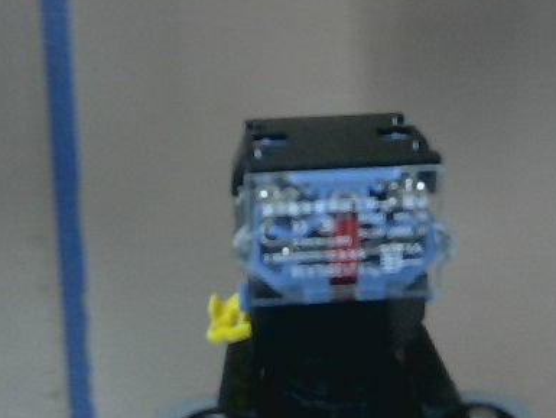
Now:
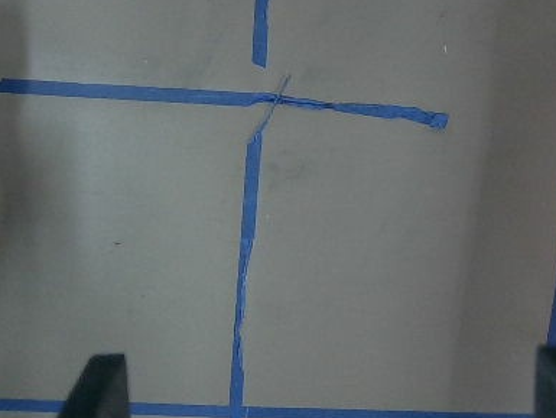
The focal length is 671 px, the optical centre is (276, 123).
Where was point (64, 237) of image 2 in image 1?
out of view
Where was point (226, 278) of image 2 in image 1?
out of view
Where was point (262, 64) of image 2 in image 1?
out of view
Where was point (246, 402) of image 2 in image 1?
out of view
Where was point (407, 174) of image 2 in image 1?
out of view
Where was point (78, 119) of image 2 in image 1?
out of view
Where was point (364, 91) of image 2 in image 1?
out of view
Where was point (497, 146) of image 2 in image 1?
out of view
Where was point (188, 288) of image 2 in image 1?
out of view
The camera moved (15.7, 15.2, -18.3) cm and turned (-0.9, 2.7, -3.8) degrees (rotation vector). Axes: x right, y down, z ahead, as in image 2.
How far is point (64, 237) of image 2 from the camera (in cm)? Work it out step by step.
In image 1: out of view, so can't triangulate
Depth ≈ 47.1 cm
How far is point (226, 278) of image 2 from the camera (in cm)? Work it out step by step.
In image 1: out of view, so can't triangulate
Depth ≈ 48.2 cm
